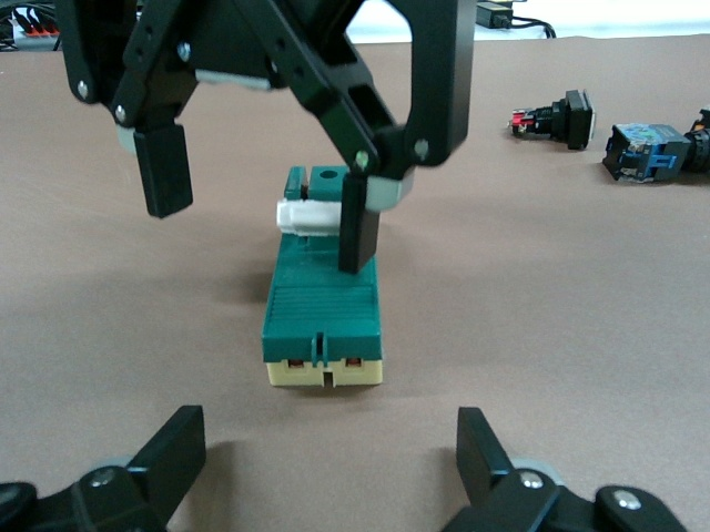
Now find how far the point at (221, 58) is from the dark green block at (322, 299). about 92 mm
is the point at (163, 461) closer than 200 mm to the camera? yes
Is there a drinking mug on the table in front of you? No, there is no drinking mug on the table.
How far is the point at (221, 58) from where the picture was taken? about 148 mm
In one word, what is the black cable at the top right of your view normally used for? Connecting
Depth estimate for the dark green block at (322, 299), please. about 163 mm
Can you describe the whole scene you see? A green block-shaped part with a cream-coloured end and a white cylinder across it sits on a plain brownish-grey surface, with black gripper fingers reaching over it from above. Two more black gripper fingers show at the bottom of the view. Small black components, with some red and blue details, lie at the upper right, and cables are visible along the top edge.
